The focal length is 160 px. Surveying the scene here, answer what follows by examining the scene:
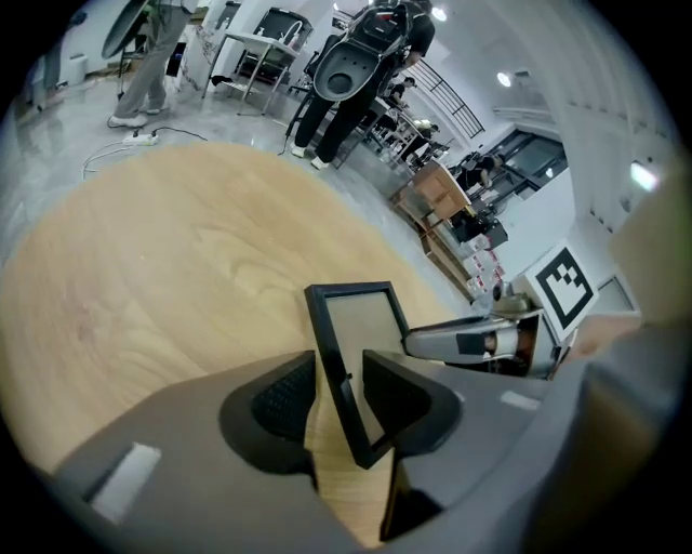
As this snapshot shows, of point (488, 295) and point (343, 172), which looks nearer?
point (343, 172)

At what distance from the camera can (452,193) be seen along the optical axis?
150.7 cm

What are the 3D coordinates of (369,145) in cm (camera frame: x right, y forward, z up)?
(34.8, 182.8, 176.1)

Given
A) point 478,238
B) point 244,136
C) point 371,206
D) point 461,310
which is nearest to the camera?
point 244,136

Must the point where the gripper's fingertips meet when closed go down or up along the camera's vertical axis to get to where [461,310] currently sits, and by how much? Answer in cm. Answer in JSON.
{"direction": "down", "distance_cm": 40.1}

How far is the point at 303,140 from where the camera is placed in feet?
3.583

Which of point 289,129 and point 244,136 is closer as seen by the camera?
point 244,136

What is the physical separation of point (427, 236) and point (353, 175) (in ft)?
4.053

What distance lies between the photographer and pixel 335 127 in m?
1.039

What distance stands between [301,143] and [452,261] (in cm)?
251.5

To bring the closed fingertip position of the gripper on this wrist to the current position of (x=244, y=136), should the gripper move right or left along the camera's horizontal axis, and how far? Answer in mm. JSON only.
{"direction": "left", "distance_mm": 771}

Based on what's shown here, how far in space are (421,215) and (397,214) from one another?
1.447ft

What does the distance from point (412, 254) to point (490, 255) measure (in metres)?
1.771

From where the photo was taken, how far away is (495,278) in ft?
6.911

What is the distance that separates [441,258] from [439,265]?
0.115 meters

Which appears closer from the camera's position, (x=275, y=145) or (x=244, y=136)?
(x=244, y=136)

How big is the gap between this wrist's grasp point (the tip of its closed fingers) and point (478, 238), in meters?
3.443

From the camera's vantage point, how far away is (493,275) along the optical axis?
211.5 centimetres

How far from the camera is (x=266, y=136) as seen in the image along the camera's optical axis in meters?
1.081

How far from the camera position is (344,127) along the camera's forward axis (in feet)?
3.383

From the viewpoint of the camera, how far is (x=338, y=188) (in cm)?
132.2

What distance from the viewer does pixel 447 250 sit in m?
2.159

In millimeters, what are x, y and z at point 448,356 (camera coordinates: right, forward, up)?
(99, 130, -76)

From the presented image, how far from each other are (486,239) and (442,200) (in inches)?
61.63

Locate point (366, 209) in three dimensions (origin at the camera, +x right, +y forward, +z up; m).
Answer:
(0.210, 1.435, 0.623)

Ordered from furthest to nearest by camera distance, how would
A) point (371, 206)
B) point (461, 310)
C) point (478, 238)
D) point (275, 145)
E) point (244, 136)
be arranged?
point (478, 238)
point (461, 310)
point (371, 206)
point (275, 145)
point (244, 136)

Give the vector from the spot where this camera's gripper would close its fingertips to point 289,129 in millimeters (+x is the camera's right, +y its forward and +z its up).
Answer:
(-542, 1132, 1513)
